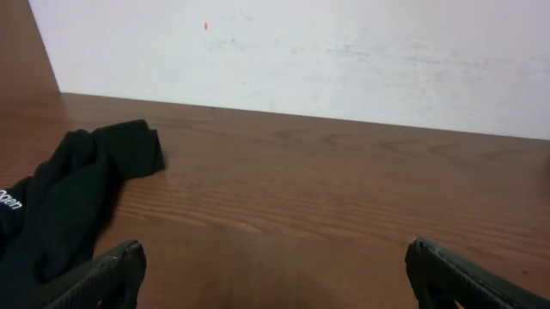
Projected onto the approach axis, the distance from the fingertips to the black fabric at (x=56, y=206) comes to 14.6 centimeters.
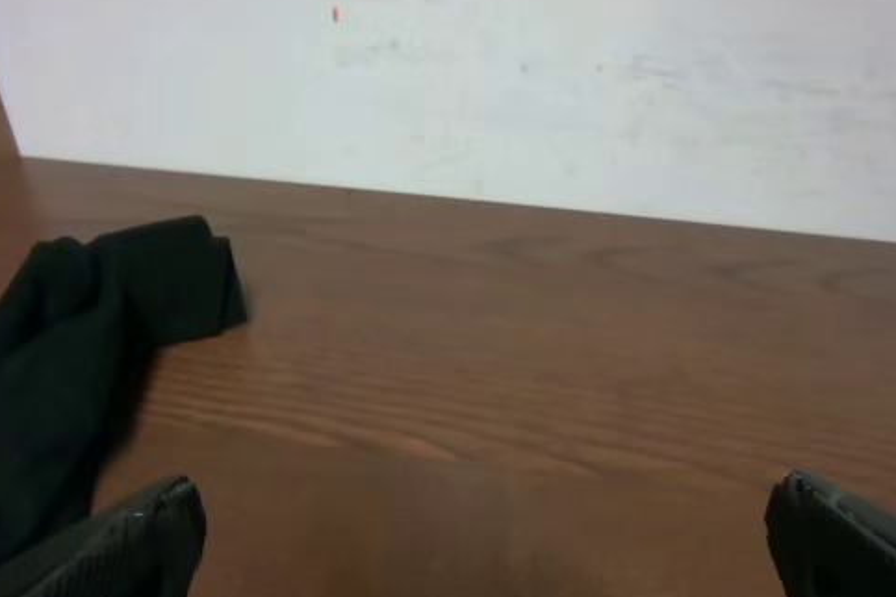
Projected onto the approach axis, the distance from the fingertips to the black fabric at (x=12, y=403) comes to 14.6 centimeters.
